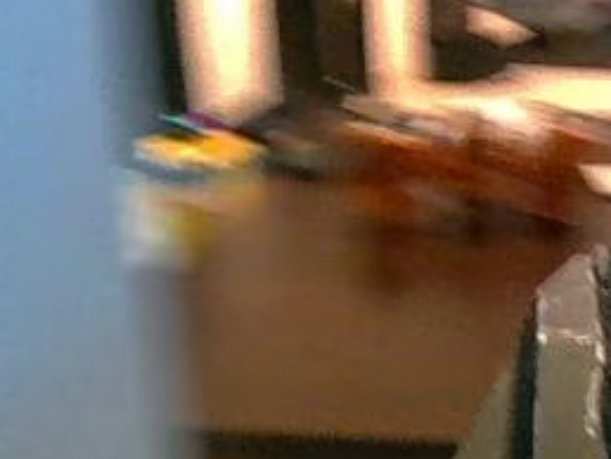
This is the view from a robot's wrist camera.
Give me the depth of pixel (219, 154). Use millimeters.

929

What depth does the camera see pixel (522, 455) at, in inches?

3.1

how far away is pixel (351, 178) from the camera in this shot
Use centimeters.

87.9

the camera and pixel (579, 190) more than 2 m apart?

Nope.

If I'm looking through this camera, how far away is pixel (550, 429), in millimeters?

79

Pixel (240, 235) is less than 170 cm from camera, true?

Yep.

